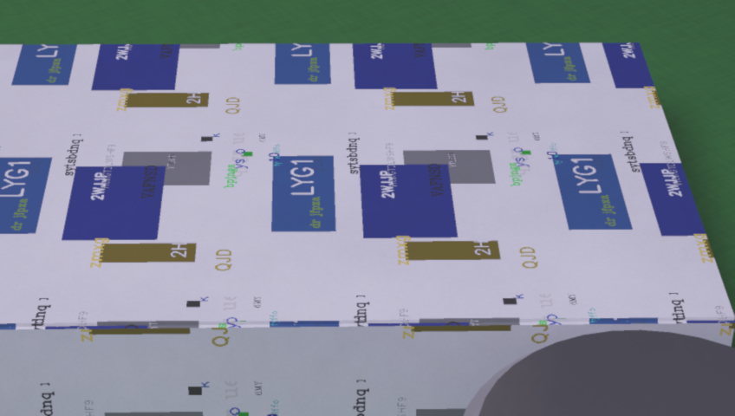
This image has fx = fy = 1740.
**From this vantage point, how far off is the spot at x=316, y=287 (centimeters)? Leave out the unit.**
40.8

**Based on this photo, what's the distance between the spot at x=152, y=301 and the spot at x=219, y=205 (centimeters)? Leave out the unit.**
4.2

**depth from camera for the spot at x=319, y=154
Use centimeters. Leave out the unit.**
45.8

